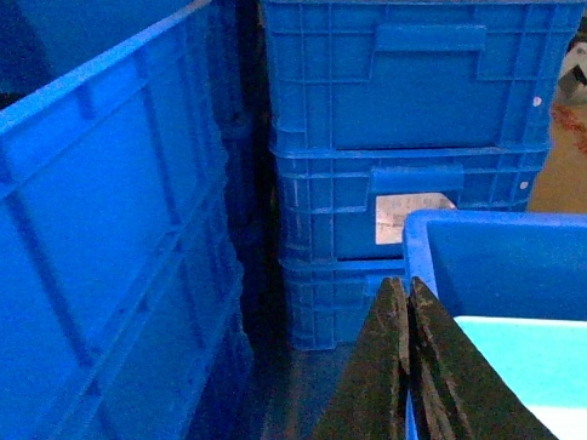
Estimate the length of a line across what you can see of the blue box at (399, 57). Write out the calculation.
Actual size ≈ 29.9 cm
Endpoints: (267, 48), (560, 68)
Apparent size = √((560 - 267)² + (68 - 48)²) = 294 px
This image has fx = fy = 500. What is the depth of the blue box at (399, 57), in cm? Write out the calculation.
Distance = focal length × actual size / apparent size = 500 × 29.9 / 294 = 50.9 cm
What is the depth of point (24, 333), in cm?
23.2
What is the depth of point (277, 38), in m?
0.459
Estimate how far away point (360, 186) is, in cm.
54.2
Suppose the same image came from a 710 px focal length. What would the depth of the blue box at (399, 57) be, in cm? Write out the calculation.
Distance = focal length × actual size / apparent size = 710 × 29.9 / 294 = 72.2 cm
